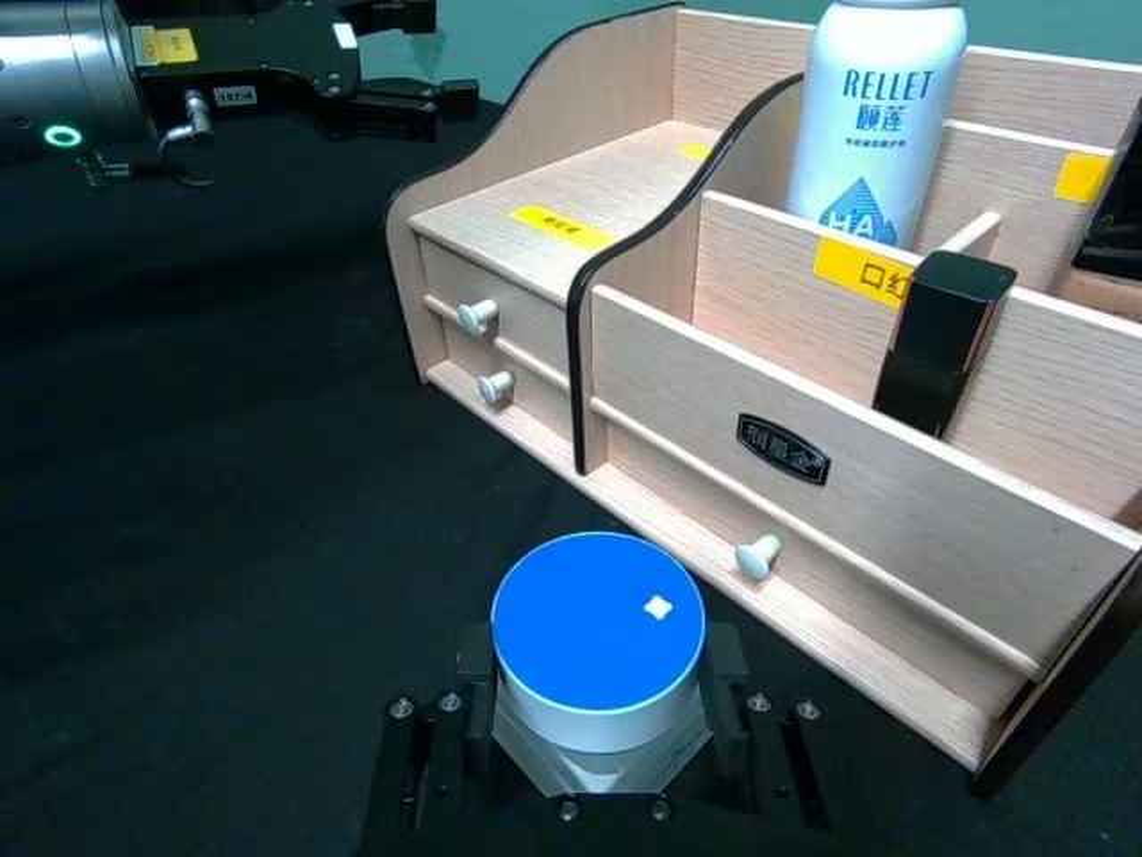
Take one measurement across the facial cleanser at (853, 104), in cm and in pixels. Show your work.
True size ≈ 4.3 cm
Edge pixels: (801, 91), (941, 128)
Size in pixels = √((941 - 801)² + (128 - 91)²) = 145 px
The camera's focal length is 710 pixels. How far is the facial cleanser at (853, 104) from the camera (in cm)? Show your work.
Depth = focal length × true size / size in pixels = 710 × 4.3 / 145 = 21.1 cm
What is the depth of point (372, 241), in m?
0.47
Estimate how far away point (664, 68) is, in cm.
36.0
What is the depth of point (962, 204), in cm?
24.3
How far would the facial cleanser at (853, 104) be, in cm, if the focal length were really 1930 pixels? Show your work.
Depth = focal length × true size / size in pixels = 1930 × 4.3 / 145 = 57.2 cm
